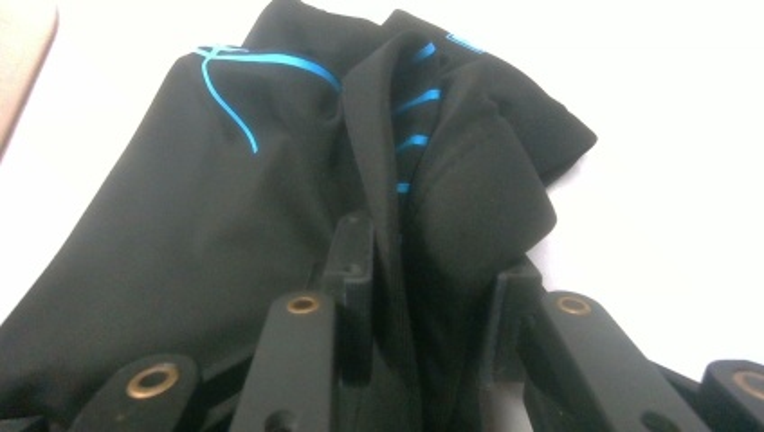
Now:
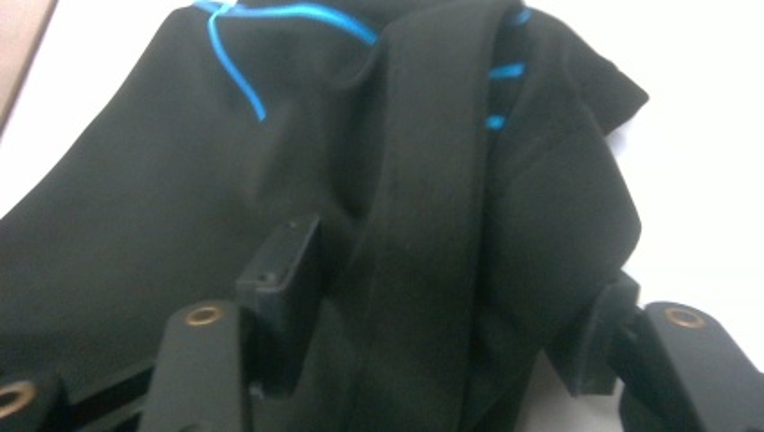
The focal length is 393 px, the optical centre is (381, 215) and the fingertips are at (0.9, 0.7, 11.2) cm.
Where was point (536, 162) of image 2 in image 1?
[451, 169]
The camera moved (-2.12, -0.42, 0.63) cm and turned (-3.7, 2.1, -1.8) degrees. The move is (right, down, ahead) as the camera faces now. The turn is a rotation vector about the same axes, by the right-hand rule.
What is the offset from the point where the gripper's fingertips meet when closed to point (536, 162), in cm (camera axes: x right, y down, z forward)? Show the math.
Same point in image 1: (451, 169)
Lens distortion: small
Corrected for the turn = (451, 169) rotated by (3.7, -2.1, 1.8) degrees = (439, 145)
Parallax in x = 439 − 536 = -97 px
Pixels from centre = 439 − 381 = 58 px
Depth = (focal length × move right − pixels from centre × move ahead) ÷ parallax = (393 × (-2.12) − 58 × 0.63) ÷ (-97) = (-833.16 − 36.54) ÷ (-97) = -869.7 ÷ (-97) = 9.0 cm
Right of the camera = (x − centre x) × depth ÷ focal length = (536 − 381) × 9.0 ÷ 393 = 3.5 cm
Down from the camera = (y − centre y) × depth ÷ focal length = (162 − 215) × 9.0 ÷ 393 = -1.2 cm
From the fingertips = (right, down, depth) − fingertips = (3.5, -1.2, 9.0) − (0.9, 0.7, 11.2) = (2.6, -1.9, -2.2) cm
Would the fingertips close on that exact spot? no
